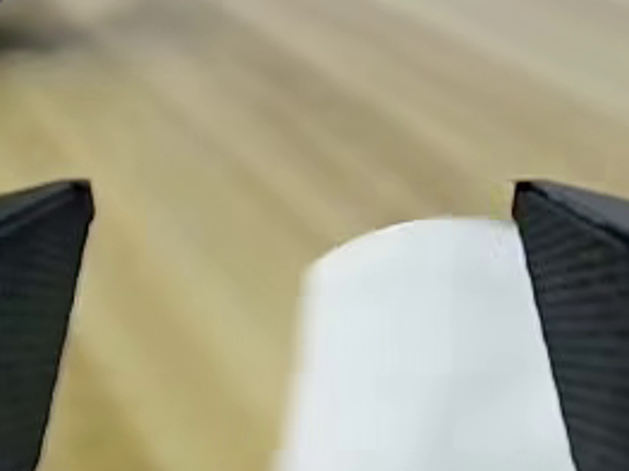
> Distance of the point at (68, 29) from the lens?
31.5 cm
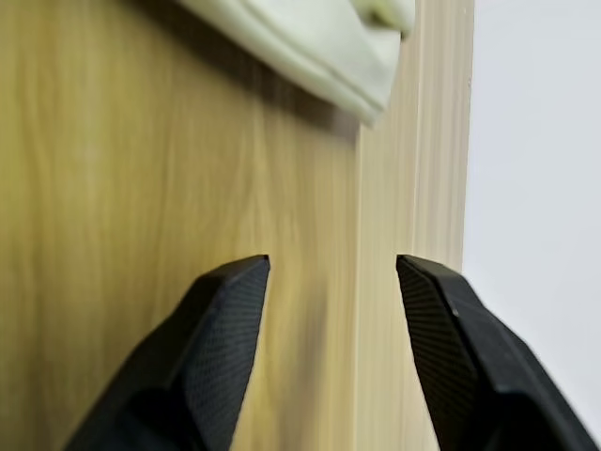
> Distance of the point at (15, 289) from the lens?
6.0 cm
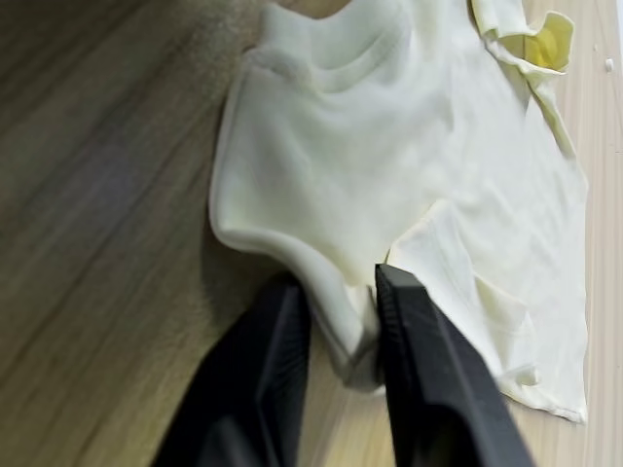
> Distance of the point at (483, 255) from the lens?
17.6 cm
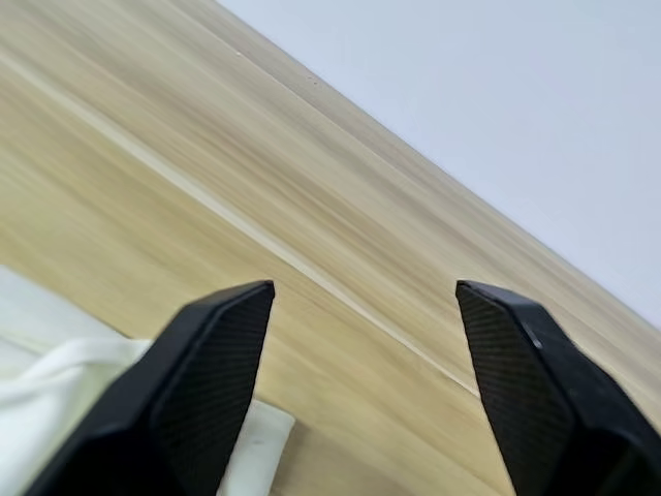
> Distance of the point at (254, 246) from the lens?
21.3 cm
